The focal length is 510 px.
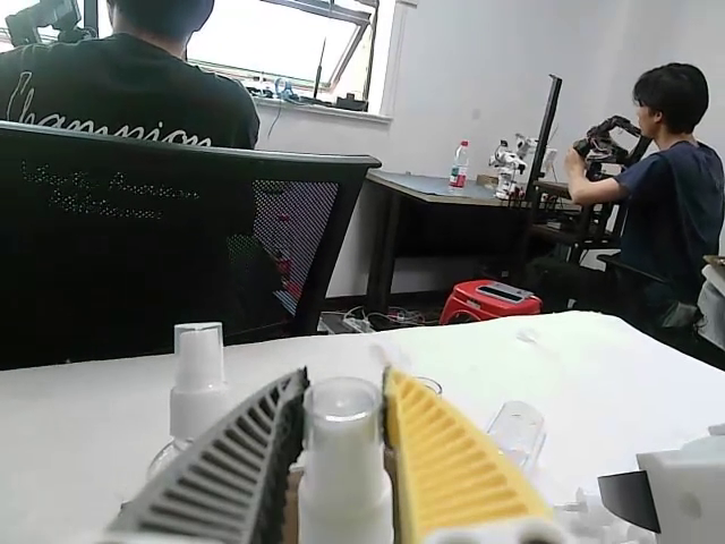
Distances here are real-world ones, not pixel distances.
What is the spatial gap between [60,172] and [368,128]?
6.545 feet

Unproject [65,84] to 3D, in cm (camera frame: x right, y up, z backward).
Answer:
(-36.2, 23.1, -65.3)

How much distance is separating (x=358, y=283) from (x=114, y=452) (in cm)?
208.3

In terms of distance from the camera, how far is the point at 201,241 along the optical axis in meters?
0.563

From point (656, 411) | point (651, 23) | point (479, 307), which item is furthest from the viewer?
point (651, 23)

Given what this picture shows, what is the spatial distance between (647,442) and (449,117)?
2.236 meters

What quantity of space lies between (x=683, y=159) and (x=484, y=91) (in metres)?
1.224

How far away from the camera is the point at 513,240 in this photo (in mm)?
2417

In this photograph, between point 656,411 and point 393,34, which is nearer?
point 656,411

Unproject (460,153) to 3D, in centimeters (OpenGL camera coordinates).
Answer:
(48.5, 51.1, -231.0)

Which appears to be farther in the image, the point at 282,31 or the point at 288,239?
the point at 282,31

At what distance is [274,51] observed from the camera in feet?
6.947

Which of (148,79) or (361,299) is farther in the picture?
(361,299)

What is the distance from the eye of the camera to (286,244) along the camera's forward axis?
0.604 meters

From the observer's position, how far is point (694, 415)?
0.563 m

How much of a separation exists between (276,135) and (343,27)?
539 mm

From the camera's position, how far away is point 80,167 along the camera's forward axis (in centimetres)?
48.3

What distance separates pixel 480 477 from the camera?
89 mm

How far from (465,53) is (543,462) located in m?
2.356

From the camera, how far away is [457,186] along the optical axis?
7.646 feet

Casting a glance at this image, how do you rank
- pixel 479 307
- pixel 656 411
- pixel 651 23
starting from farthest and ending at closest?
1. pixel 651 23
2. pixel 479 307
3. pixel 656 411

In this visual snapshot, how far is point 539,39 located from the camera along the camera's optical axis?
260.6cm

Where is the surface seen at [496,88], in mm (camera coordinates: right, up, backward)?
(727, 898, -2600)
